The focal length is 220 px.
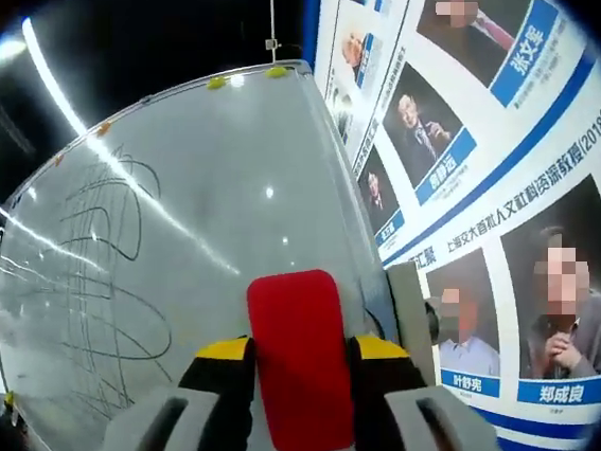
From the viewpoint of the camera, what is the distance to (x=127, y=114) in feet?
0.777

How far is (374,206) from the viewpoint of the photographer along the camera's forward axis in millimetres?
579

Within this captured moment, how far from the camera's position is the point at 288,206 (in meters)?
0.161

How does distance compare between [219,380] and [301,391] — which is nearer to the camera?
[219,380]

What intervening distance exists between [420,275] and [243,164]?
1.253 ft

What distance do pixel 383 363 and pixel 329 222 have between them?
0.100 meters

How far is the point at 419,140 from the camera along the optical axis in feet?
1.108

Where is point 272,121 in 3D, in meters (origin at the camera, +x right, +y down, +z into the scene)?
(-0.027, -0.104, 0.203)

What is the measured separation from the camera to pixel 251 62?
1.400m

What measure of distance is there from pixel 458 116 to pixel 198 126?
1.096 ft

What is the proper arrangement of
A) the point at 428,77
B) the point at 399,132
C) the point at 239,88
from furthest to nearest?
the point at 399,132 > the point at 428,77 > the point at 239,88

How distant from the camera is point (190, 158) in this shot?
18.4 centimetres

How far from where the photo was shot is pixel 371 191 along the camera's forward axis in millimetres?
586

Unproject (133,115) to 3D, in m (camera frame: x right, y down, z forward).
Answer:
(-0.249, -0.170, 0.233)

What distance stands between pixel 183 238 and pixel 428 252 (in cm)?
38.2

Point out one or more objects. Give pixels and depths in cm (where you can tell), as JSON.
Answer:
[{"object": "red eraser", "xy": [297, 355], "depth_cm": 10.0}, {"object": "blue-striped white poster wall", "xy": [490, 141]}, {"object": "glossy grey-white whiteboard", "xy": [193, 226], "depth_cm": 15.5}]

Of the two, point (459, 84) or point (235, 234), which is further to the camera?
point (459, 84)

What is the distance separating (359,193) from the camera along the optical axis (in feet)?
0.539
